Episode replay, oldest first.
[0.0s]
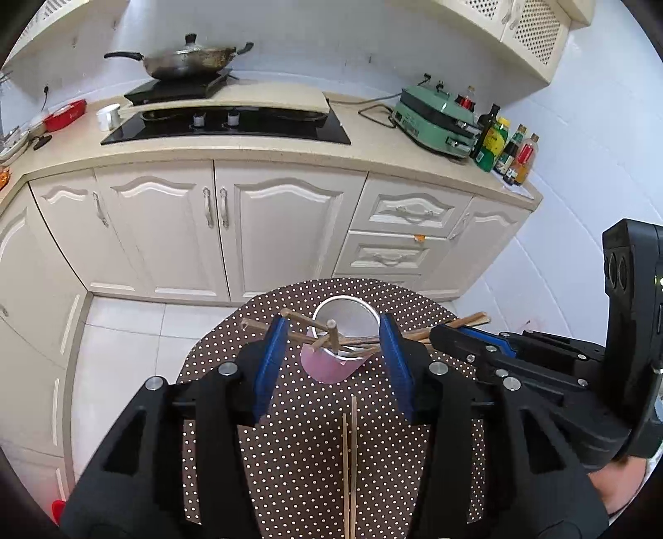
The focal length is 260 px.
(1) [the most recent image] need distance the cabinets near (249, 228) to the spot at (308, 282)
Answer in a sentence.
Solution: The spot at (308, 282) lies at a distance from the cabinets near (249, 228) of about 390mm.
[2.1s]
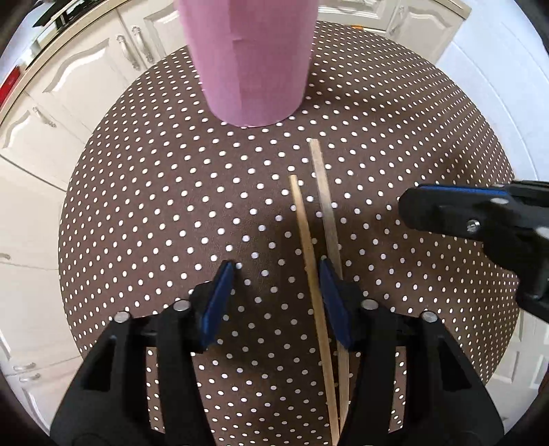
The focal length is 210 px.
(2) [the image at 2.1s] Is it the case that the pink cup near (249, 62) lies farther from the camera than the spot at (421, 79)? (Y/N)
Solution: N
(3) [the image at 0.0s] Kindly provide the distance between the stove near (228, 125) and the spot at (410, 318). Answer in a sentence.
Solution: The actual distance between the stove near (228, 125) and the spot at (410, 318) is close to 641mm.
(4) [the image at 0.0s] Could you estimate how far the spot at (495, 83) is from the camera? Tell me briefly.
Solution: The spot at (495, 83) is at a depth of 889mm.
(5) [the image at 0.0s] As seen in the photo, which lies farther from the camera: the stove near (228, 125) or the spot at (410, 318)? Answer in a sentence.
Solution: Given the stove near (228, 125) and the spot at (410, 318), the farther one from the lens is the stove near (228, 125).
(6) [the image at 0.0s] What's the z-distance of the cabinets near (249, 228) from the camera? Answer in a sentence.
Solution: The estimated depth of the cabinets near (249, 228) from the camera is 737mm.
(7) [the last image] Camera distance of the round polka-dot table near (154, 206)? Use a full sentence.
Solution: The distance from the camera to the round polka-dot table near (154, 206) comes out to 121mm.
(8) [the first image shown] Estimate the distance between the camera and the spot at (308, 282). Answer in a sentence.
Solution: Relative to the camera, the spot at (308, 282) sits at a depth of 433mm.
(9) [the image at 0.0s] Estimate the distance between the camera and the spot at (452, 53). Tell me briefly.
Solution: The spot at (452, 53) appears at a camera distance of 797mm.
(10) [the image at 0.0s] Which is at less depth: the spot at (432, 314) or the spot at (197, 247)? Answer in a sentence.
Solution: Between the spot at (432, 314) and the spot at (197, 247), the one more in the foreground is the spot at (432, 314).
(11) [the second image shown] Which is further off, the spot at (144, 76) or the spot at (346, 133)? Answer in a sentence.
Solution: Looking at the spot at (144, 76) and the spot at (346, 133), the one further back is the spot at (144, 76).
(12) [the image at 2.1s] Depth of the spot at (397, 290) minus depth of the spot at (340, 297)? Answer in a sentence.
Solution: From the viewpoint, the spot at (397, 290) is farther than the spot at (340, 297) by approximately 26mm.
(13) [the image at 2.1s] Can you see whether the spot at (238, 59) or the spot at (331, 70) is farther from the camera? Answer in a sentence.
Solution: As for the spot at (238, 59) and the spot at (331, 70), the farther away is the spot at (331, 70).
